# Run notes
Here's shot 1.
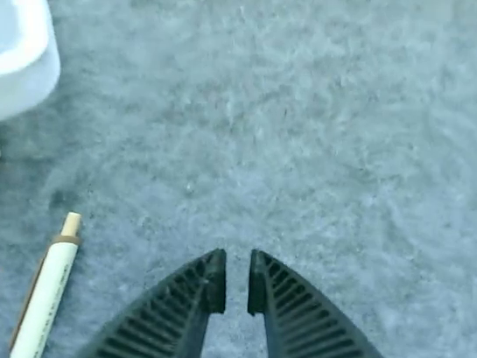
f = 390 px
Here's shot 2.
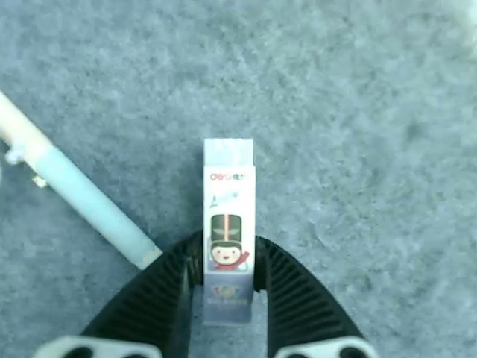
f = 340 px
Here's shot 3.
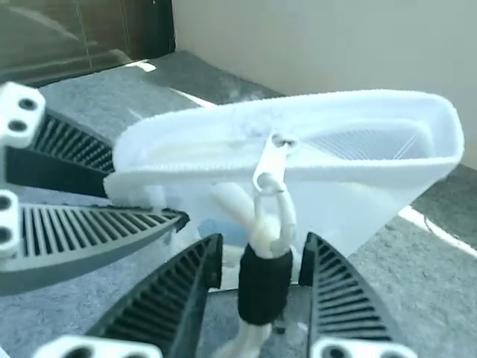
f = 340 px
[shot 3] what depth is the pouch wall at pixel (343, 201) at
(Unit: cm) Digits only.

14.0

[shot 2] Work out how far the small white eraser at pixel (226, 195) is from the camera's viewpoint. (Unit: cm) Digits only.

11.2

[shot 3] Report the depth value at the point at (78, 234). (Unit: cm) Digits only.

11.4

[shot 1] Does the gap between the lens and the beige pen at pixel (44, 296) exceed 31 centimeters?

no

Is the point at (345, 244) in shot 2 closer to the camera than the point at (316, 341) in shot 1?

no

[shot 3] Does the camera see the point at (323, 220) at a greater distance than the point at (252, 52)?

no

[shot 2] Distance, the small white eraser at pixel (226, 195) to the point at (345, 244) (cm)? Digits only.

7.5

